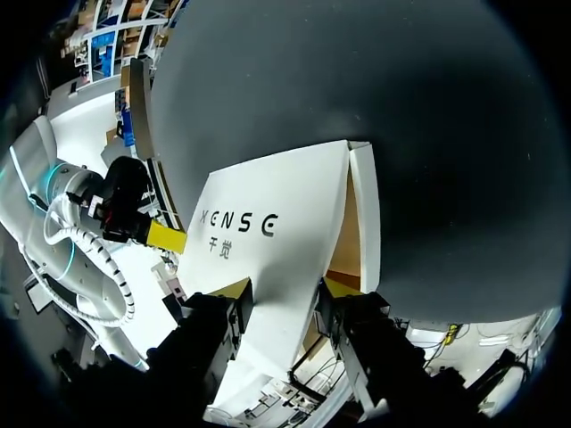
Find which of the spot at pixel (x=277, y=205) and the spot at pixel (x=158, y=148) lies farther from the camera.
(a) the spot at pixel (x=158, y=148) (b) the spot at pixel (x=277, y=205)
a
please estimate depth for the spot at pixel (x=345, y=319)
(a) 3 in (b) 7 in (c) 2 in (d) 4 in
a
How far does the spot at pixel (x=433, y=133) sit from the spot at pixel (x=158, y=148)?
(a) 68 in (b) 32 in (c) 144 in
b
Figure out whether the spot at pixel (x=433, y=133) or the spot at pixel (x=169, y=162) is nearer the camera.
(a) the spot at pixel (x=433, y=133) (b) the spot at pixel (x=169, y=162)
a
